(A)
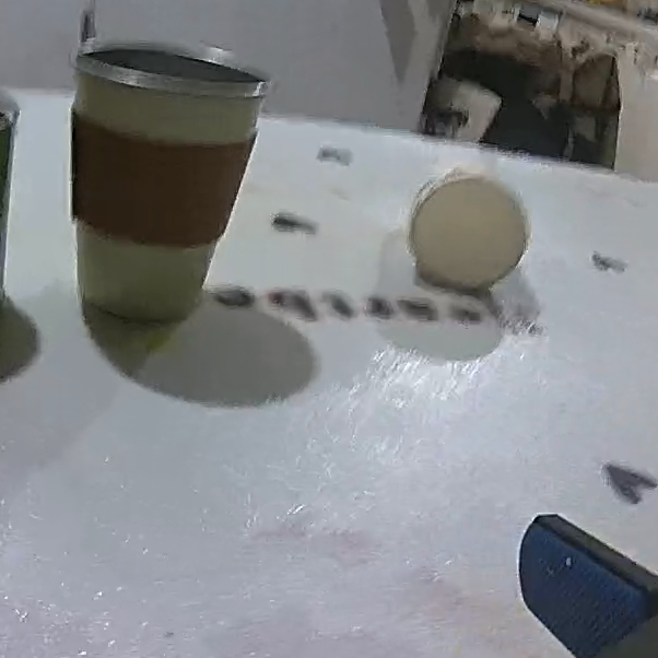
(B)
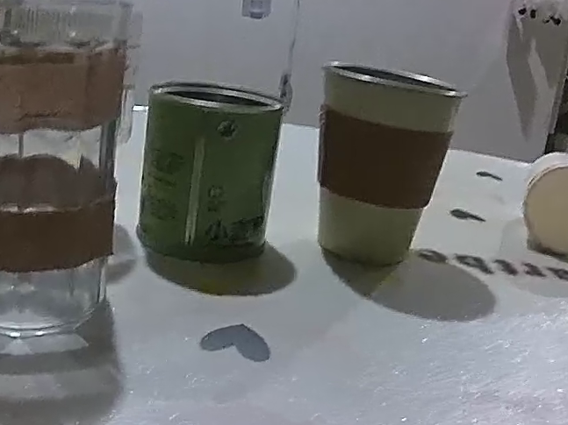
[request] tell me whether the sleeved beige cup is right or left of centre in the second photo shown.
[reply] right
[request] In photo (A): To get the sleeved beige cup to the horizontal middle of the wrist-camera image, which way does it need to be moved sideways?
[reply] right
